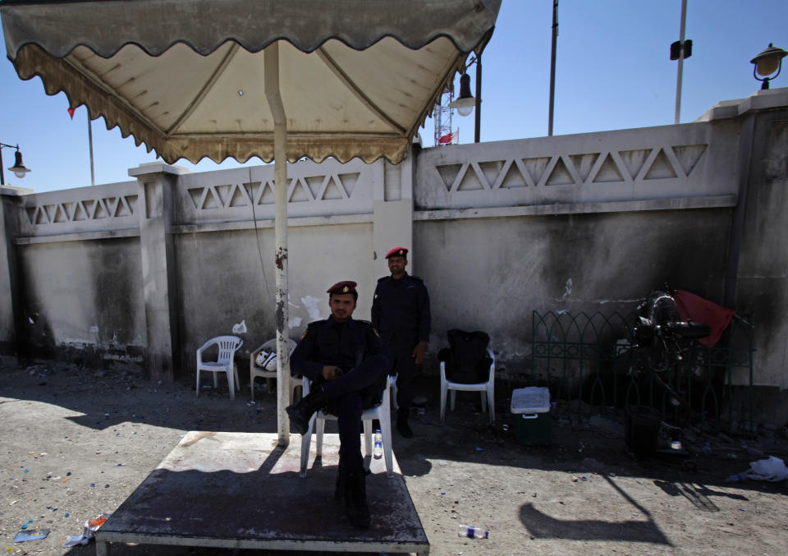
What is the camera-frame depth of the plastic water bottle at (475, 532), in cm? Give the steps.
Opposite edges: (459, 529), (488, 535)
Real span parallel to the image plane: about 21.0 cm
Span in pixels = sqrt((488 - 459)^2 + (535 - 529)^2) = 30 px
Focal length: about 410 px
Distance from the camera = focal length * real span / span in pixels = 410 * 21.0 / 30 = 287.0 cm
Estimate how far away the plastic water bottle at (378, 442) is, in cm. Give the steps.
Opposite edges: (378, 429), (377, 459)
Real span parallel to the image plane: about 25.4 cm
Span in pixels = sqrt((378 - 377)^2 + (459 - 429)^2) = 30 px
Distance from the camera = focal length * real span / span in pixels = 410 * 25.4 / 30 = 347.1 cm
